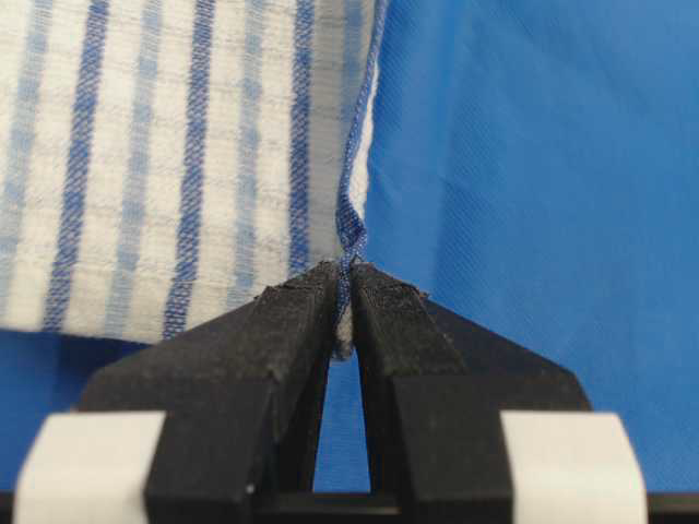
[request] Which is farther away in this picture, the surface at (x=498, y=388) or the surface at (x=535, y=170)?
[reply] The surface at (x=535, y=170)
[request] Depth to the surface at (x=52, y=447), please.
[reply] 6.1 cm
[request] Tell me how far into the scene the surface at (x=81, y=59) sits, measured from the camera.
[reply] 18.6 cm
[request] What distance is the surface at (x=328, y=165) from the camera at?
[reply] 18.6 cm
